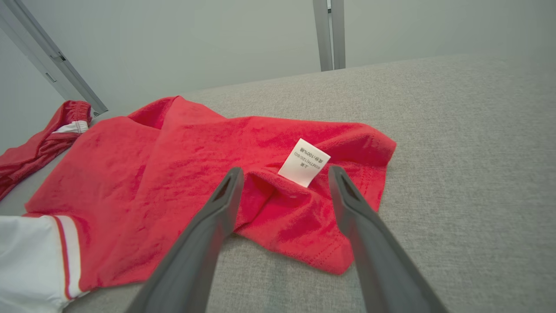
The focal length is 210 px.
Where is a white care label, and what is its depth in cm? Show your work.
Position in the image: (304, 162)
Opposite edges: (293, 181), (315, 147)
Size in pixels = √((315 - 293)² + (181 - 147)²) = 40 px
Physical size ≈ 3.0 cm
Depth = focal length × physical size / size in pixels = 210 × 3.0 / 40 = 15.8 cm
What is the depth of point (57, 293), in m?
0.163
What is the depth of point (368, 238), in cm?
7.0
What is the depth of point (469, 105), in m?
0.215
